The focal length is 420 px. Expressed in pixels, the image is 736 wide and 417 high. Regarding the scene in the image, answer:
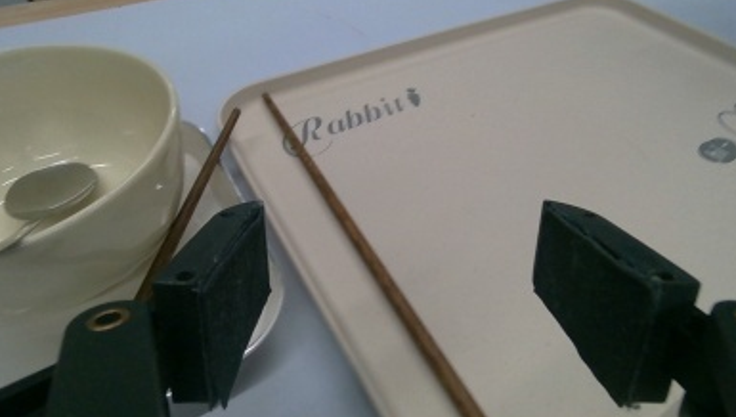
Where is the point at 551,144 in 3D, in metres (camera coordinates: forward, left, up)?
(0.252, -0.111, 0.039)

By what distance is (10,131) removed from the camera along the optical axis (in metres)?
0.18

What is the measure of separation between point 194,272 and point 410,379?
0.375ft

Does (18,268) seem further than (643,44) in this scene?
No

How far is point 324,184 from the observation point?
0.21 metres

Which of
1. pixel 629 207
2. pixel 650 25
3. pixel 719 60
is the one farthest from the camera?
pixel 650 25

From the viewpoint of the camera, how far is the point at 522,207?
0.22m

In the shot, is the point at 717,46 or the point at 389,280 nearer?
the point at 389,280

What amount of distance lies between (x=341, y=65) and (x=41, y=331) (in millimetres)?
221

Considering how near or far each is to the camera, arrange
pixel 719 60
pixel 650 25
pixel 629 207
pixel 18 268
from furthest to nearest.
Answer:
1. pixel 650 25
2. pixel 719 60
3. pixel 629 207
4. pixel 18 268

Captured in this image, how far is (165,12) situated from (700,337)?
1.295ft

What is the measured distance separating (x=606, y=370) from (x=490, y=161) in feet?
0.57

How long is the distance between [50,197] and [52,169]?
0.02 metres

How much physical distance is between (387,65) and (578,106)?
13.3cm

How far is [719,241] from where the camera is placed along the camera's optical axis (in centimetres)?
21.2

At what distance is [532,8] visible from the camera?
13.85 inches

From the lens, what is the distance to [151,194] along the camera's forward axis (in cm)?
14.3

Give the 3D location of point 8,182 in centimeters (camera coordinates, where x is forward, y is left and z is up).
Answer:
(18.4, 16.5, 1.2)

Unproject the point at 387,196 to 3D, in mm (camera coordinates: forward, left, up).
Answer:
(217, -10, 7)

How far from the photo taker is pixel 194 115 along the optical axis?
0.832 ft

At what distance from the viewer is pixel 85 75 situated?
18.2 centimetres

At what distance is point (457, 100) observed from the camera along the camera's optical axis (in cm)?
27.5

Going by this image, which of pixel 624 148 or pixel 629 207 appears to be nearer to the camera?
pixel 629 207
